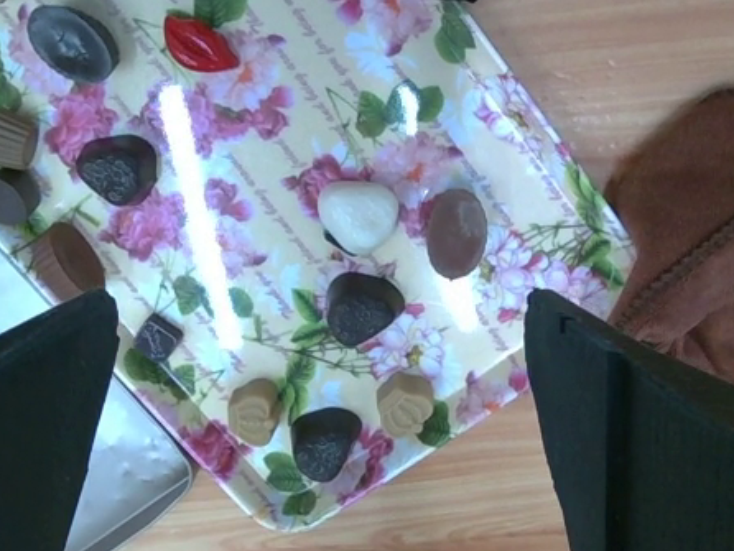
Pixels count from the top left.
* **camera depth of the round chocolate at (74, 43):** 0.277 m
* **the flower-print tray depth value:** 0.291 m
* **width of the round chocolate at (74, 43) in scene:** 0.025 m
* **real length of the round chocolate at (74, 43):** 0.037 m
